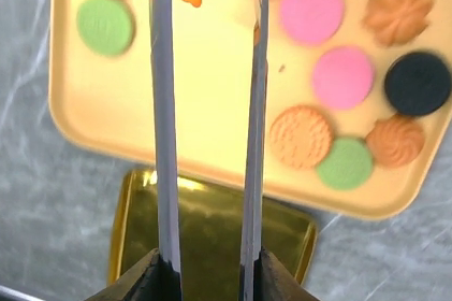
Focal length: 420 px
Operator: If the picture were reflected across its vertical centre line, is the green disc near (104, 18) then to the left or right of the pink disc near (311, 4)?
Robot: Right
Operator: If the camera were pointing due north, would the pink disc near (311, 4) be east or west of the green disc near (104, 18)?
Robot: East
